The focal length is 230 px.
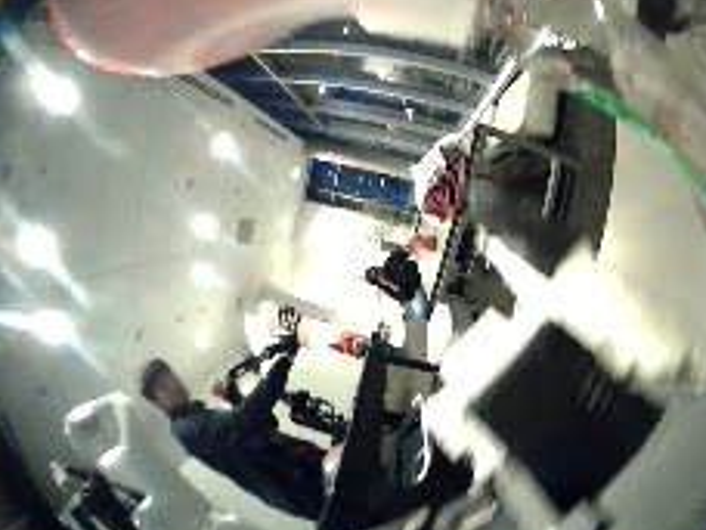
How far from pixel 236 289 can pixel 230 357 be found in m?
1.82

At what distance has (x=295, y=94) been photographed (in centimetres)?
357.2

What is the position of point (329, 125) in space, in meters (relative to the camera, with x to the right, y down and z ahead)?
(-0.636, -3.229, 4.958)

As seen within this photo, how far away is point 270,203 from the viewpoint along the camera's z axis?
566.6 centimetres

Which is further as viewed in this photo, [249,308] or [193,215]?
[249,308]

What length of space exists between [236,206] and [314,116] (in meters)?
2.49

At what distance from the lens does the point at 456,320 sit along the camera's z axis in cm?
167.6

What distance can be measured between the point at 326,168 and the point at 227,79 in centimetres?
410.7

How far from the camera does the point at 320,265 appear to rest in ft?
22.61

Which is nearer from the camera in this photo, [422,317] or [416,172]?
[416,172]

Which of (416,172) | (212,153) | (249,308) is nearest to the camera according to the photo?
(416,172)

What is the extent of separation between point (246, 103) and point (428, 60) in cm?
332.6

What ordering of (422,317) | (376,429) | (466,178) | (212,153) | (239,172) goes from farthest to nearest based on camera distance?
(239,172) → (212,153) → (422,317) → (466,178) → (376,429)

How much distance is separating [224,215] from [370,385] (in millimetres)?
4639

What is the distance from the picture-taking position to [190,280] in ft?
13.12

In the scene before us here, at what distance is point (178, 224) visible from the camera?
135.35 inches

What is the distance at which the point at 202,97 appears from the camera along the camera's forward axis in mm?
2885

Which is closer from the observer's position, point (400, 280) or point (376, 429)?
point (376, 429)

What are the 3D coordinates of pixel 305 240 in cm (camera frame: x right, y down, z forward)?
(-144.9, -72.3, 702.3)

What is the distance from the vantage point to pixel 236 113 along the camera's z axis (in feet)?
12.07

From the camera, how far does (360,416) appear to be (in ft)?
2.21

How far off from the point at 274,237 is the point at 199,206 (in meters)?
2.55

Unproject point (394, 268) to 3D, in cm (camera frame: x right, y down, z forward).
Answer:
(45.9, 3.9, 257.9)
